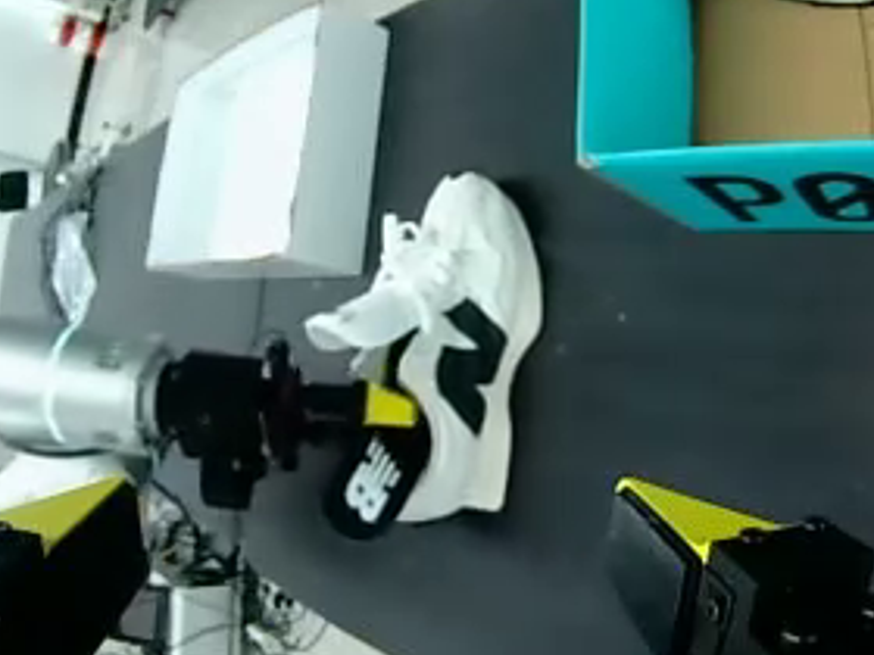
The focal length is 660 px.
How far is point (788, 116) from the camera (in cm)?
38.4
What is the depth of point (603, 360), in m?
0.475
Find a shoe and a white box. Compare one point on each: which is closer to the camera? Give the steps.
Shoe: at (447, 319), depth ≈ 49.7 cm
White box: at (266, 169), depth ≈ 88.9 cm
Compare the depths: 49.7 < 88.9
Closer to the camera: shoe
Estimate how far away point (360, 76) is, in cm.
71.2
